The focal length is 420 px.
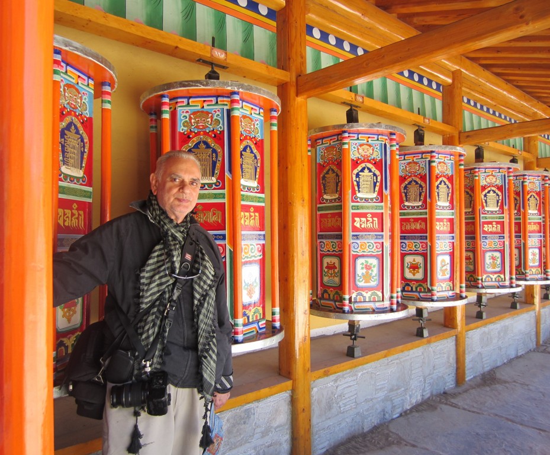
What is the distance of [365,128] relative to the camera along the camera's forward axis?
3.02 m

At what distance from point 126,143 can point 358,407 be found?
8.17 feet

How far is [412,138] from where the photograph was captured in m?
4.64

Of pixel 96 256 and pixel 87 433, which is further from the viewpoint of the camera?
pixel 87 433

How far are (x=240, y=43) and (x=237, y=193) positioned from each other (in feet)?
4.20

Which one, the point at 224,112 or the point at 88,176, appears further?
the point at 224,112

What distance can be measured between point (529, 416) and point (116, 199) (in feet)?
12.4

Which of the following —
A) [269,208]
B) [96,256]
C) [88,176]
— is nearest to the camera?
[96,256]

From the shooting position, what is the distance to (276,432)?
2574mm

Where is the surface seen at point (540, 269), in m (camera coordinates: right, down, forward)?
(3.41, 0.54, 5.34)

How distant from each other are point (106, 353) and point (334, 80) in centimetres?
195

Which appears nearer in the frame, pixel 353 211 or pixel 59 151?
pixel 59 151

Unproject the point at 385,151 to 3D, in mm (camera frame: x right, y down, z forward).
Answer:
(824, -569, 3109)

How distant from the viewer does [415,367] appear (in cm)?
369

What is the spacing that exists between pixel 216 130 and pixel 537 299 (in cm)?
558

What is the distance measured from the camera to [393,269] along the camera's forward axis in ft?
10.3

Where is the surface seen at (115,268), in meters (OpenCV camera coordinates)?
(-0.56, 0.14, 1.46)

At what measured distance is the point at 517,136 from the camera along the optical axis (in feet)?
12.4

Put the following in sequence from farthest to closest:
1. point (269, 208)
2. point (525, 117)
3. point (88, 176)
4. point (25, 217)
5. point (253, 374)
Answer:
1. point (525, 117)
2. point (269, 208)
3. point (253, 374)
4. point (88, 176)
5. point (25, 217)

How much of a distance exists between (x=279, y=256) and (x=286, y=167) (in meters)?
0.59

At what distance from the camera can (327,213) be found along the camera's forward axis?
3.17 m

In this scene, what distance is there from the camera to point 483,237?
14.9 ft

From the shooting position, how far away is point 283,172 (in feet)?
8.81
